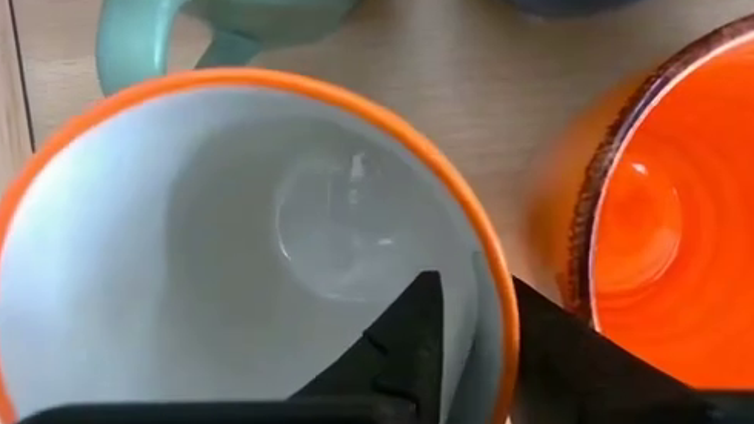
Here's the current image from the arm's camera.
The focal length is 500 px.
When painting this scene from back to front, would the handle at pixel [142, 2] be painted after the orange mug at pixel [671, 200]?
yes
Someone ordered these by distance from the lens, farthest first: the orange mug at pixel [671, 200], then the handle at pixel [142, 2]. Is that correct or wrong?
correct
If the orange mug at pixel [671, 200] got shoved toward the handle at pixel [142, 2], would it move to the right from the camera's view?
no
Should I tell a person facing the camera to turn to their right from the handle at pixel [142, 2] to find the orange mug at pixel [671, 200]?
no
